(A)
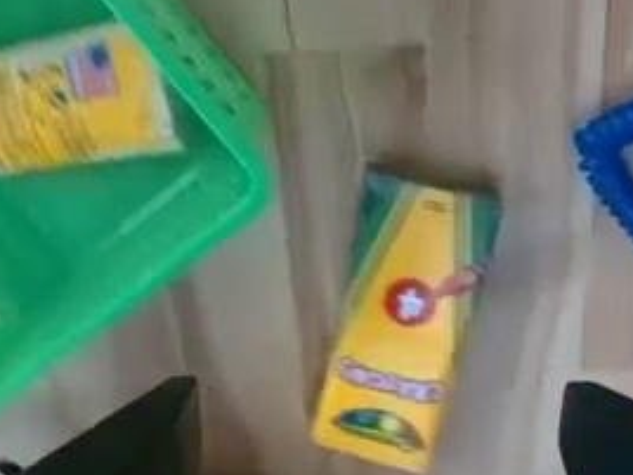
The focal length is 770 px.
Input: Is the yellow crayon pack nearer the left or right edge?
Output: right
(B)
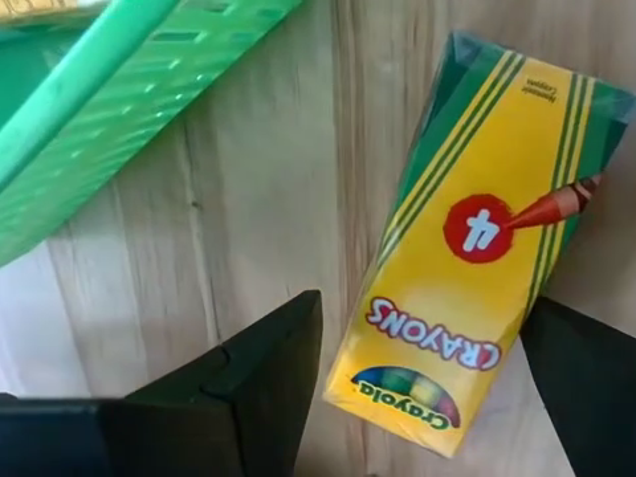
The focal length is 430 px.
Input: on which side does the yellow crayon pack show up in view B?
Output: right
